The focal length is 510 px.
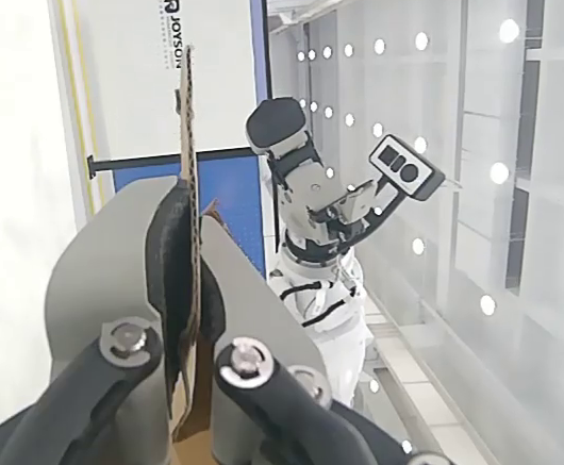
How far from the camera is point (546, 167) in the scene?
212.07 inches

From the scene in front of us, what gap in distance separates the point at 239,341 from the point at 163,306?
0.022m

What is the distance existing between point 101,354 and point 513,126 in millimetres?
6186

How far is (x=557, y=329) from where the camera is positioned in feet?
17.613

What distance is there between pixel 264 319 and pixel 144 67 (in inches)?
117.53

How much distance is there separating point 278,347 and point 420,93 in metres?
7.266

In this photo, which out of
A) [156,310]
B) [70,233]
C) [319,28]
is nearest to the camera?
[156,310]

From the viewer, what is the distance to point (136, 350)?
85 mm

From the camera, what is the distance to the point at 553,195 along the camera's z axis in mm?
5323

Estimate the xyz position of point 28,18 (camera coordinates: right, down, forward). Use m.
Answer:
(-0.259, -0.222, 0.484)

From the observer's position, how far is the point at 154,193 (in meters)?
0.122

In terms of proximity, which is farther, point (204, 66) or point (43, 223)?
point (204, 66)

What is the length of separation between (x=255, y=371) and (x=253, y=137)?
409 millimetres

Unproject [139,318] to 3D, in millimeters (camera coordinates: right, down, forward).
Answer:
(-26, 16, 92)

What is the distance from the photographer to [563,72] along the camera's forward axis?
200.93 inches

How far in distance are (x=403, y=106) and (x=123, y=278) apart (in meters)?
7.582

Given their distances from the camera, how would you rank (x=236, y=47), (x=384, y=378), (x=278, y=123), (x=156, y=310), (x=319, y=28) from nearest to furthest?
(x=156, y=310), (x=278, y=123), (x=236, y=47), (x=384, y=378), (x=319, y=28)

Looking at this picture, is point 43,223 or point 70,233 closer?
point 43,223

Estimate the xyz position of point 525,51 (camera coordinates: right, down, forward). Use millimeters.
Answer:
(2400, -1801, 5447)

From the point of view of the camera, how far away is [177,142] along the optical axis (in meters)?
2.971

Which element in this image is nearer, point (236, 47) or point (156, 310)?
point (156, 310)

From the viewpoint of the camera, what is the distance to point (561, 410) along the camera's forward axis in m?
5.332

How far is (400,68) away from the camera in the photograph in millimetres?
7246
